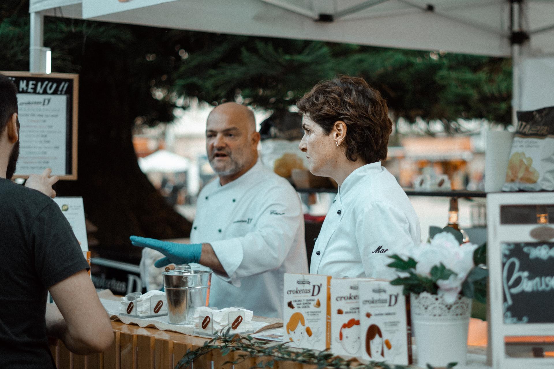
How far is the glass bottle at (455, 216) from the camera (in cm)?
328.7
